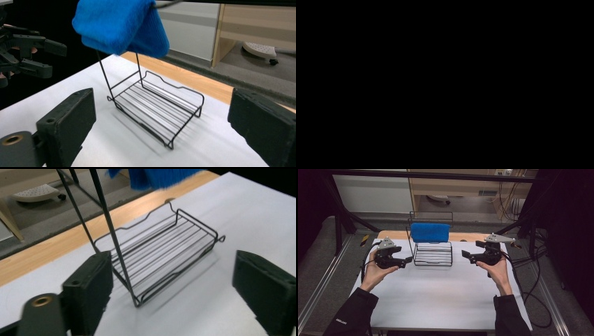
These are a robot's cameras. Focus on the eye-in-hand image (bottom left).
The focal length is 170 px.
Depth reading at the spot at (55, 201)?
A. 1601mm
B. 2866mm
Answer: A
what is the distance from camera to the spot at (292, 198) minus the distance to the rack at pixel (160, 259)
A. 122mm
B. 462mm
C. 297mm
D. 190mm
Answer: A
From this vantage point, how far off is the spot at (158, 224)?
A. 227mm
B. 126mm
C. 410mm
Answer: C
Okay, the spot at (200, 198) versus the spot at (57, 209): which one's closer to the camera?
A. the spot at (57, 209)
B. the spot at (200, 198)
Answer: B
